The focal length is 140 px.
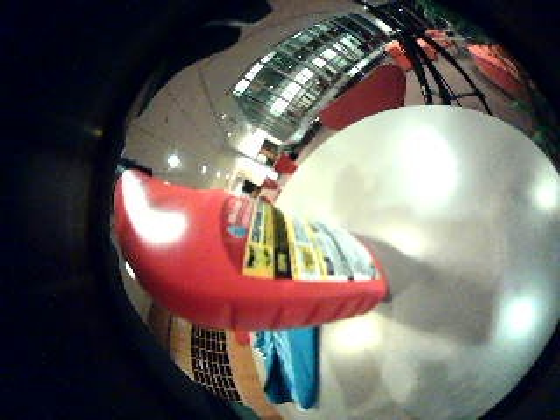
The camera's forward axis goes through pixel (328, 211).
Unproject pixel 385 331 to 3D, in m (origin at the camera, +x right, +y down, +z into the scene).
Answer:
(0.055, 0.115, 0.098)

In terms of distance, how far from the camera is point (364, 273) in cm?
10.1

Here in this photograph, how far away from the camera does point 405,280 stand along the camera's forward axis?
0.360 ft

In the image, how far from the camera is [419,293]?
0.310ft

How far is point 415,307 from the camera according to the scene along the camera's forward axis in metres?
0.091

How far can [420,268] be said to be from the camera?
10.3 cm

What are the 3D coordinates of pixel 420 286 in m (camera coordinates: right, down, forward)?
(0.080, 0.065, 0.096)

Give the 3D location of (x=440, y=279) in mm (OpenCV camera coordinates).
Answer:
(92, 56, 86)

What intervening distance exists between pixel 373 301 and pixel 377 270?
2.7 cm

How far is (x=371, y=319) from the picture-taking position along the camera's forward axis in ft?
0.375

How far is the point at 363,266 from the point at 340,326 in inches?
3.90

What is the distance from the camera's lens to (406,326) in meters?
0.087

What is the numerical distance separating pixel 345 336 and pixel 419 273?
4.37 inches

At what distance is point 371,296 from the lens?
0.095m

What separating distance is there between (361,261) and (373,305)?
4.2 centimetres

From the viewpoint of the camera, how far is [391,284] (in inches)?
4.72
